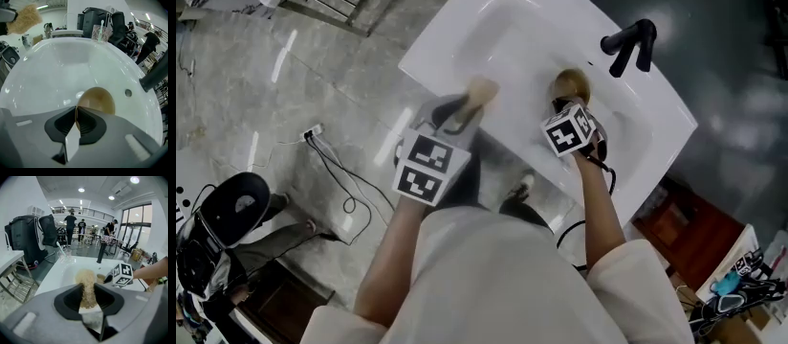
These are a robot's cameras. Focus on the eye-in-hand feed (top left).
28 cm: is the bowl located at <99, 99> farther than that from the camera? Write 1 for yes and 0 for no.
0
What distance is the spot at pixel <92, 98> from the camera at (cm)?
13.9
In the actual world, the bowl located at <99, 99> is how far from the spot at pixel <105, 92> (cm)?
2.8
